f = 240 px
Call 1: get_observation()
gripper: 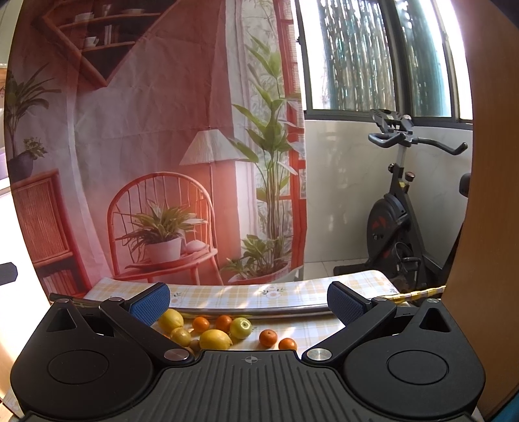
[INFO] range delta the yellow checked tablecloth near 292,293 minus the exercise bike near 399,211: -0.437 m
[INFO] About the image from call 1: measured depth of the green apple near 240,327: 0.468 m
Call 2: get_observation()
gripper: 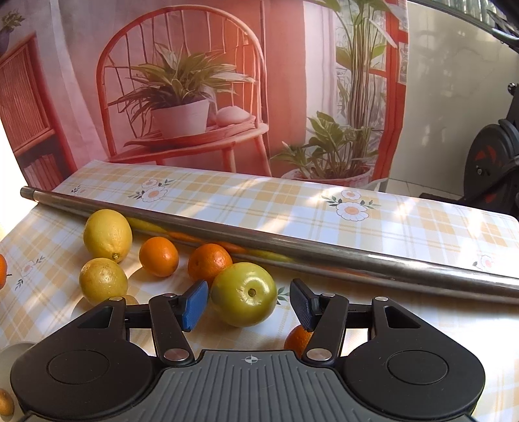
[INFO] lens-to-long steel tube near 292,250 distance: 0.194 m
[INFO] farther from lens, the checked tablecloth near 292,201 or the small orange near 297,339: the checked tablecloth
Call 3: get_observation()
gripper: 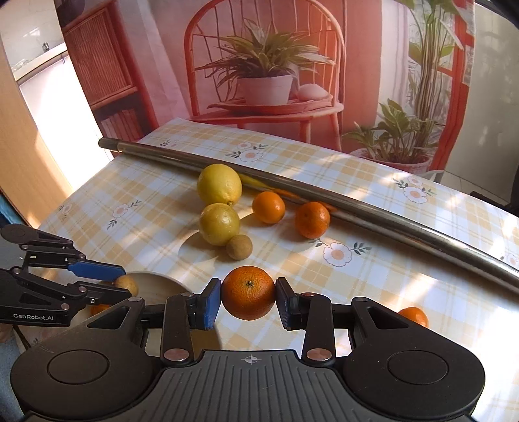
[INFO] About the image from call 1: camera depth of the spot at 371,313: 0.077 m
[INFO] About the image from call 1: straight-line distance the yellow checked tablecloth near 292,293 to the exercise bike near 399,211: 0.824 m
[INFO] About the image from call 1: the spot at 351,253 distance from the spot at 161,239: 1.316 m
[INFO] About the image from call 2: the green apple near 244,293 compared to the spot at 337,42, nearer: the green apple near 244,293
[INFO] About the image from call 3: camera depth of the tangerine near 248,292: 0.127 m
